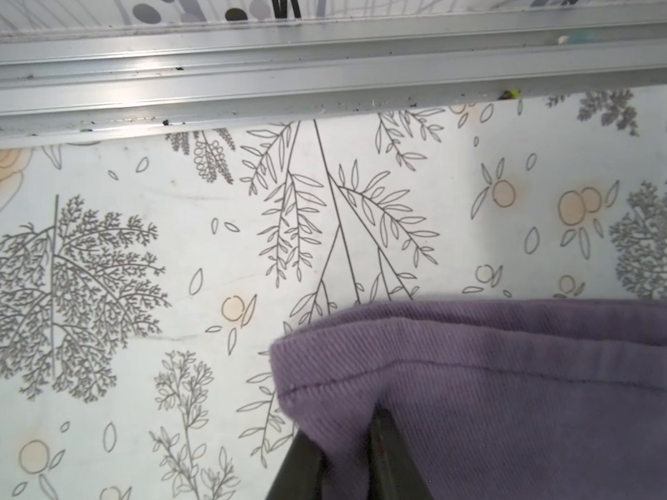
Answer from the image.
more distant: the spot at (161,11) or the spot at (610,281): the spot at (161,11)
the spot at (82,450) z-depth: 10.2 cm
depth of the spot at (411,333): 10.0 cm
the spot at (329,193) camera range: 10.9 cm
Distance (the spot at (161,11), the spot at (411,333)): 18.2 cm
